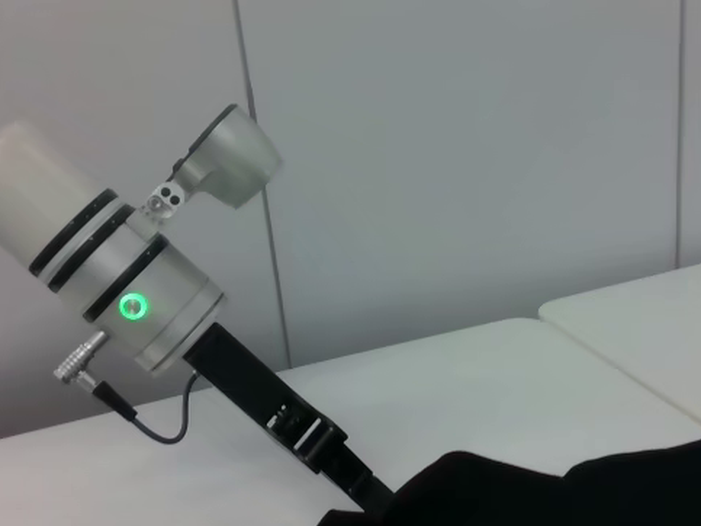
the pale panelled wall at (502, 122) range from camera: 31.0 inches
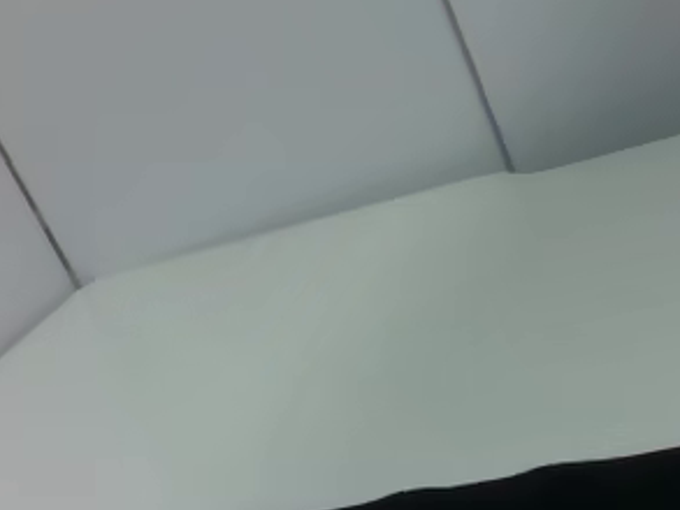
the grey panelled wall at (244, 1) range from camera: 39.8 inches
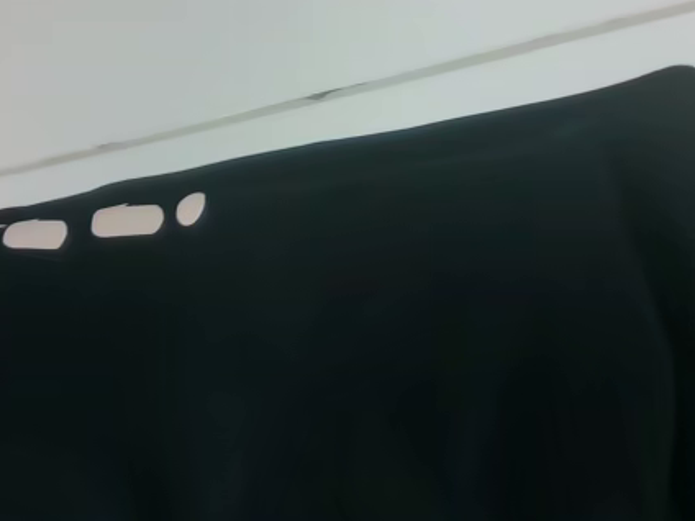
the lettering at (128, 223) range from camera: 15.4 inches
